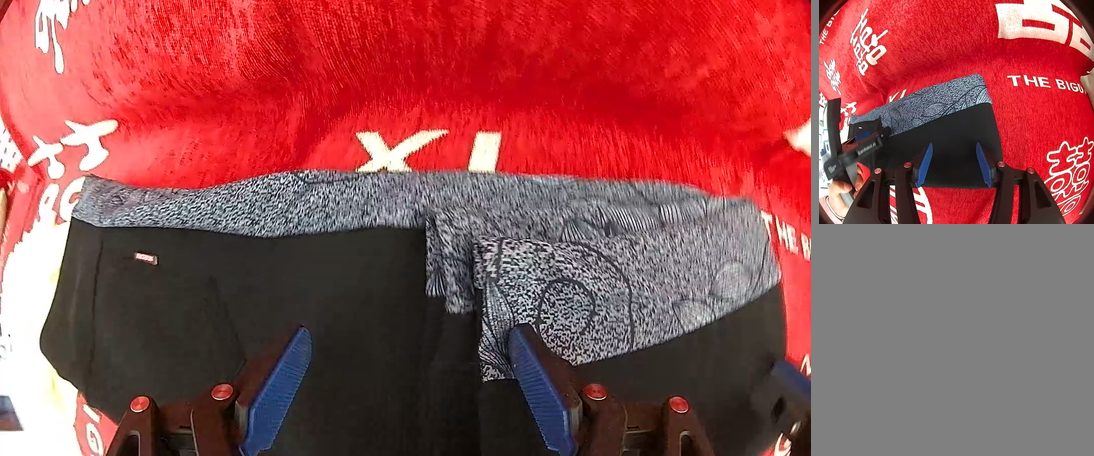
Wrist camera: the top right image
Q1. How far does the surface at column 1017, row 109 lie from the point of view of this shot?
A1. The surface at column 1017, row 109 sits about 14.6 cm away.

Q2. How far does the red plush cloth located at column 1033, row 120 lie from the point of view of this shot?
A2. The red plush cloth located at column 1033, row 120 sits about 12.9 cm away.

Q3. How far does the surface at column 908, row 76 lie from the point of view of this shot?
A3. The surface at column 908, row 76 sits about 23.4 cm away.

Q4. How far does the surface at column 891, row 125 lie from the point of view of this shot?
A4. The surface at column 891, row 125 sits about 19.5 cm away.

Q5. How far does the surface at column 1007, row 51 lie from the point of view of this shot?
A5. The surface at column 1007, row 51 sits about 15.4 cm away.

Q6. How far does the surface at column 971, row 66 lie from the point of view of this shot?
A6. The surface at column 971, row 66 sits about 19.5 cm away.

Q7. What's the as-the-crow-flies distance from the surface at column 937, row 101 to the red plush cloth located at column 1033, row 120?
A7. It's about 16.0 cm.

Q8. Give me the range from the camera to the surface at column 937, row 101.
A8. Approximately 17.1 cm.

